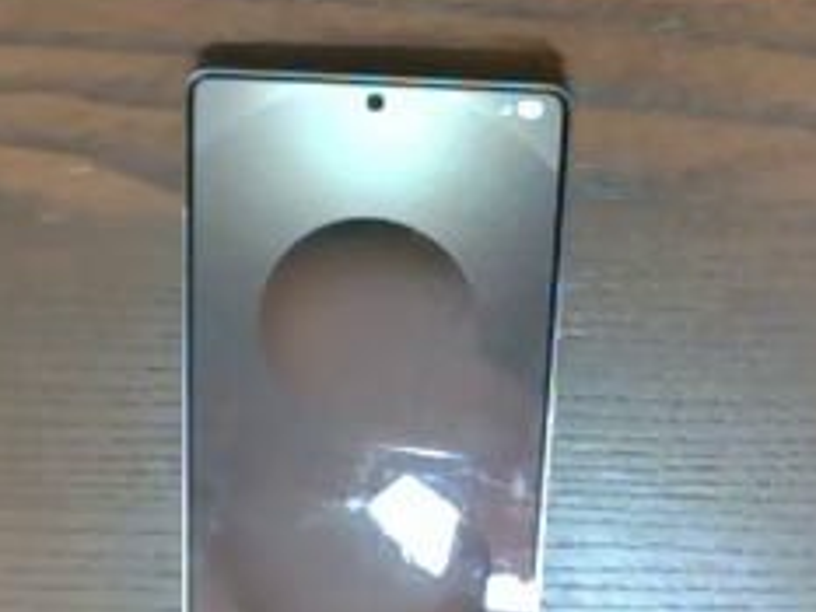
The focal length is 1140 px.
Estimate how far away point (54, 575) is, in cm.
25.9
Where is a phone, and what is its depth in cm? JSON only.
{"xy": [372, 173], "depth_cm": 22.8}
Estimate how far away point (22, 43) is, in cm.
23.7
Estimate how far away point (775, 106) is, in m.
0.23
